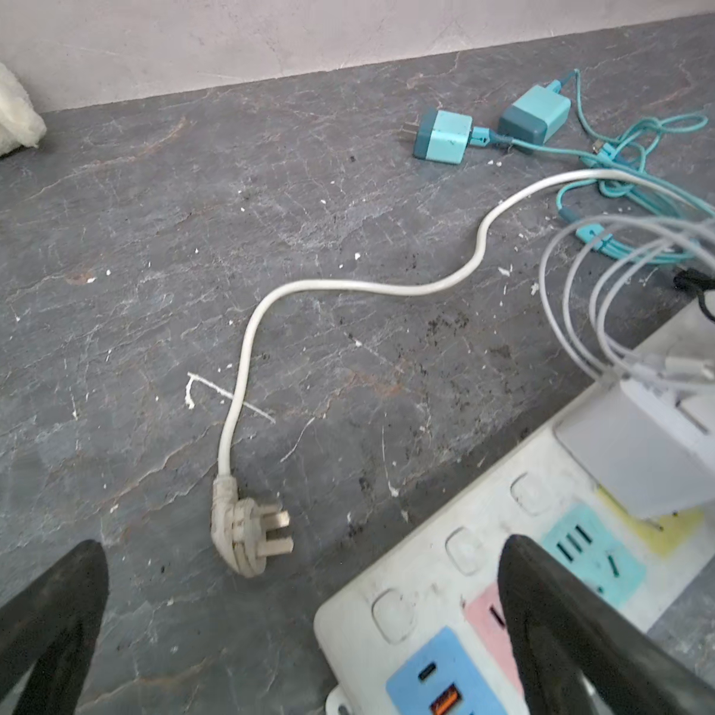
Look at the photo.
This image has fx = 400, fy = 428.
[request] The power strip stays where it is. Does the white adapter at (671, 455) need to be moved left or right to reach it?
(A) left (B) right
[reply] (A) left
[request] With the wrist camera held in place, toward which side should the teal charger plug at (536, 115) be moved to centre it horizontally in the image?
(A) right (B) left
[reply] (B) left
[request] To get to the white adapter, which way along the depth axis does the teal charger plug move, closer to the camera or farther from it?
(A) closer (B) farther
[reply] (A) closer
